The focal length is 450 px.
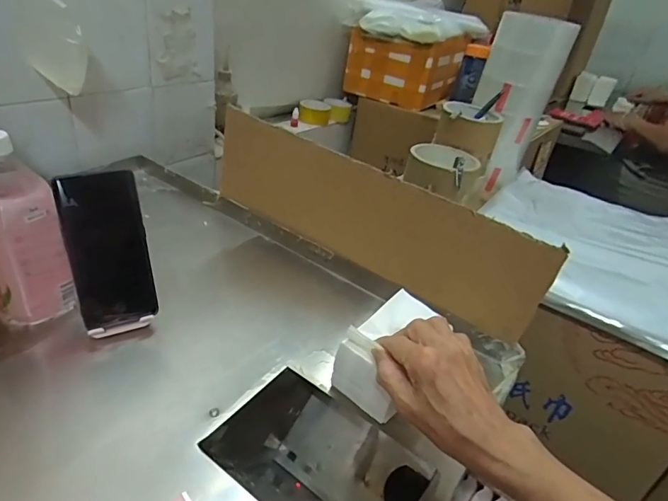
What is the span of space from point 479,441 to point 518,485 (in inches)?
1.39

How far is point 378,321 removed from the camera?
450 mm

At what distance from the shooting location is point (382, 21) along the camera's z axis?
3.852ft

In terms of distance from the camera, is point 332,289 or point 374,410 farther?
point 332,289

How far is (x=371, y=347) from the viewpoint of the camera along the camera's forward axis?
415mm

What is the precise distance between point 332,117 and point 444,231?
922 mm

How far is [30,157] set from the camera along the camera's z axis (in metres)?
0.658

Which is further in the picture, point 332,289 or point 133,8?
point 133,8

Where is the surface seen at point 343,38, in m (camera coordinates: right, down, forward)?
(0.025, -0.611, 1.299)

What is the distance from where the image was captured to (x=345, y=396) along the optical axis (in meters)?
0.452

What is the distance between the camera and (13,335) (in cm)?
45.8

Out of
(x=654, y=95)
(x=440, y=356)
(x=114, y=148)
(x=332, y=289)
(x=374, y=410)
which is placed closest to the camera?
(x=440, y=356)

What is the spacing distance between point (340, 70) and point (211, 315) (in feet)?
3.407

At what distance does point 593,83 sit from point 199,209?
1.791m

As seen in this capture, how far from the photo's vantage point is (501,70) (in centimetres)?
74.6

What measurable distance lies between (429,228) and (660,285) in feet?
0.979

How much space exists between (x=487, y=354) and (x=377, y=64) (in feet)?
3.109

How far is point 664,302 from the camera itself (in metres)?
0.546

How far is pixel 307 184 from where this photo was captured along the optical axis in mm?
631

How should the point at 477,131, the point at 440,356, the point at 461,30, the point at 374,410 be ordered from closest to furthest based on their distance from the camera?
the point at 440,356
the point at 374,410
the point at 477,131
the point at 461,30

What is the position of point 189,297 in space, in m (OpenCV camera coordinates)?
(-0.184, 0.060, 0.559)

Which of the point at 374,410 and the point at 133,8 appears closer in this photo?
the point at 374,410

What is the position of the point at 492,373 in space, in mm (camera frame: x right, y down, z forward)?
(183, 144, 534)
